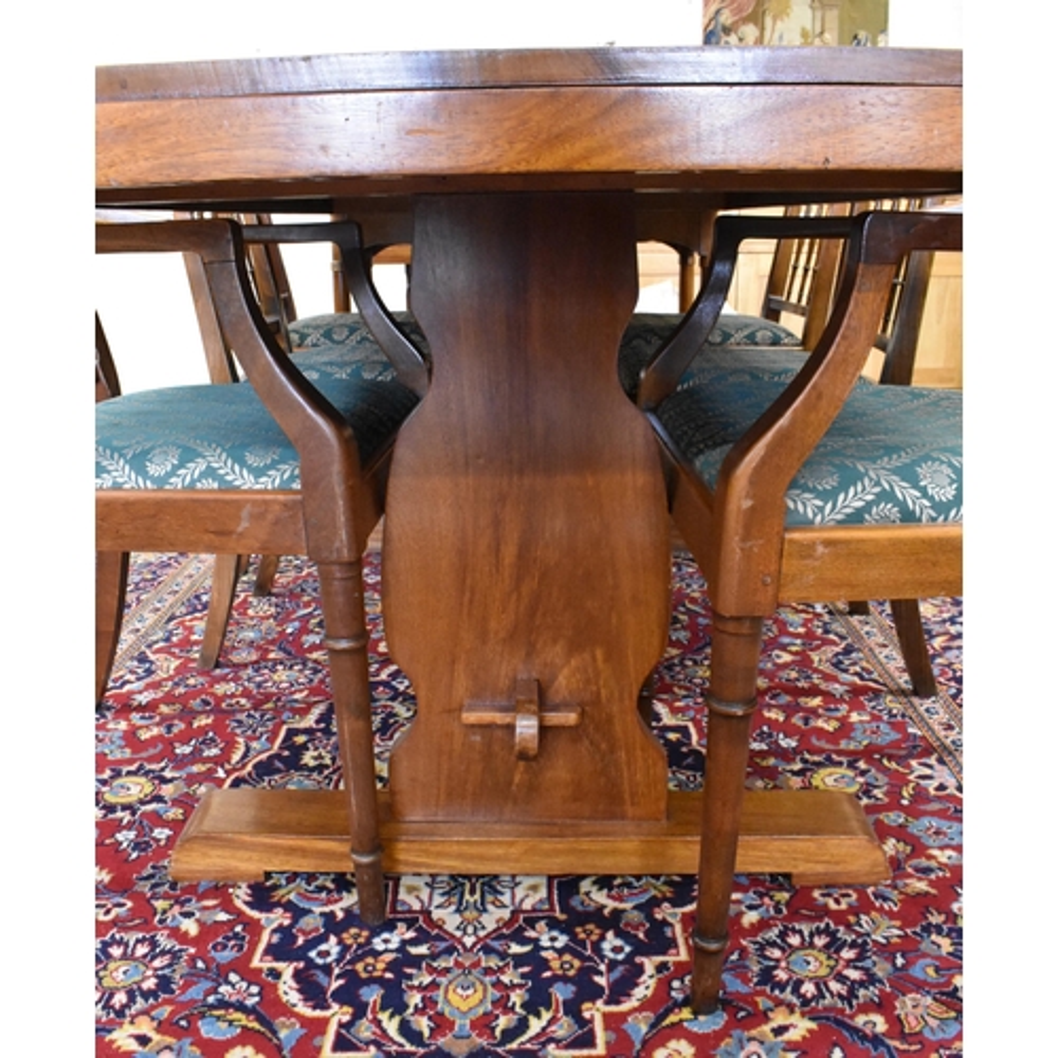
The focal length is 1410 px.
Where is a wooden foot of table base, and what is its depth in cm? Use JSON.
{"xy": [525, 851], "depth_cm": 141.6}
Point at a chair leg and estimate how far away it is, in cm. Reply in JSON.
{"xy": [724, 796], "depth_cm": 120.2}
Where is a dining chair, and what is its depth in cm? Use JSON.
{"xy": [798, 498], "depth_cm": 113.7}
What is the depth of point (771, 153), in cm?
100.8
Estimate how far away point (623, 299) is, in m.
1.278
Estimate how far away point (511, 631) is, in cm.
138.7
